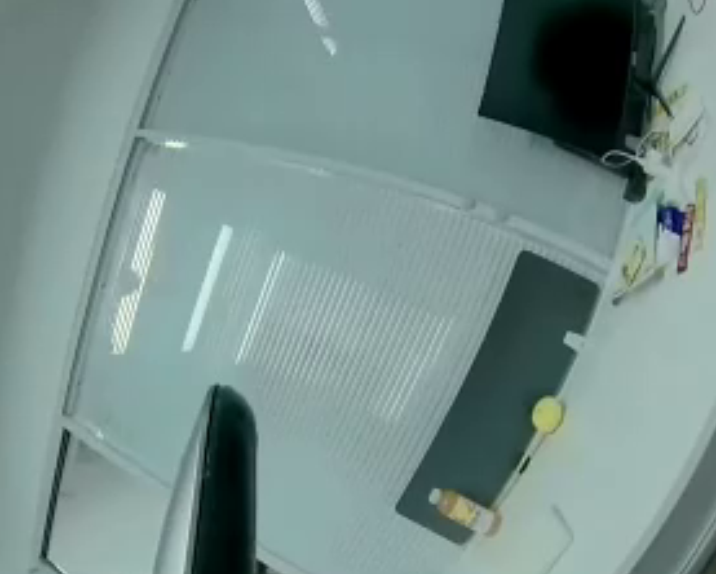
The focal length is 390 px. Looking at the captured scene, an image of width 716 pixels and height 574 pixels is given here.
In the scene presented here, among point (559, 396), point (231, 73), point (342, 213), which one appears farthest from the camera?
point (231, 73)

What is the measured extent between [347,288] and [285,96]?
2.212ft

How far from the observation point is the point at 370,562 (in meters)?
1.073

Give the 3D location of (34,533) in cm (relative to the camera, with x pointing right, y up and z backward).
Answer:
(-159.8, -123.8, -126.0)

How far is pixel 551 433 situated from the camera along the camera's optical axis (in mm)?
980

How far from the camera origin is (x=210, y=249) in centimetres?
129.2

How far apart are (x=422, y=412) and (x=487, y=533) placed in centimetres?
37.0

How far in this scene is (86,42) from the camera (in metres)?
1.510

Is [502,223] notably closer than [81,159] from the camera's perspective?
Yes

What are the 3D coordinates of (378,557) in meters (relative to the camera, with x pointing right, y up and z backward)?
(0.120, -0.812, -1.071)

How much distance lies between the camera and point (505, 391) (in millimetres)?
1077

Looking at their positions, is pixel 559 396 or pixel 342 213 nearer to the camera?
pixel 559 396

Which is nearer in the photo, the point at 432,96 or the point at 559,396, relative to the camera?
the point at 559,396

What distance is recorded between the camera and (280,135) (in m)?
1.298

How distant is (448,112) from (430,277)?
0.492 meters

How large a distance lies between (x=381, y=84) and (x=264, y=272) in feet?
2.269

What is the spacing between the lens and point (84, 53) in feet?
4.942

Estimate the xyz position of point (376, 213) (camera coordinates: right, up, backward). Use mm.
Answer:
(55, 213, -1214)

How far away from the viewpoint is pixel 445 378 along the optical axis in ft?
3.682

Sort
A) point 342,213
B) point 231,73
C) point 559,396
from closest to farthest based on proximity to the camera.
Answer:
point 559,396 < point 342,213 < point 231,73

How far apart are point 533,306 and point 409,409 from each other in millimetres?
432

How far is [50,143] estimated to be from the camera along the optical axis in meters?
1.477

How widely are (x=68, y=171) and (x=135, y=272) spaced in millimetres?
629
